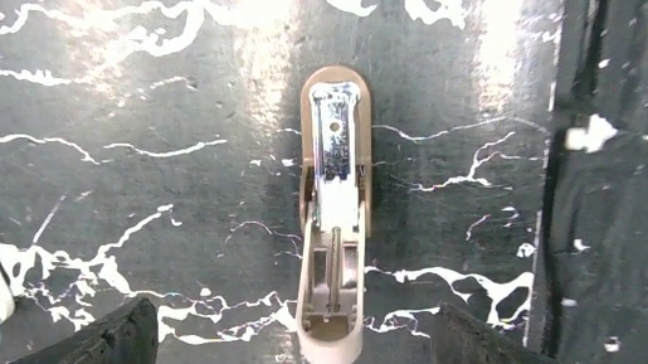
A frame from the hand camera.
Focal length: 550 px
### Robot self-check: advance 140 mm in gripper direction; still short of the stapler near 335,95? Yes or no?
no

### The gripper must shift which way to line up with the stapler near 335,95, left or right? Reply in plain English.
The lateral correction needed for the stapler near 335,95 is to the right.

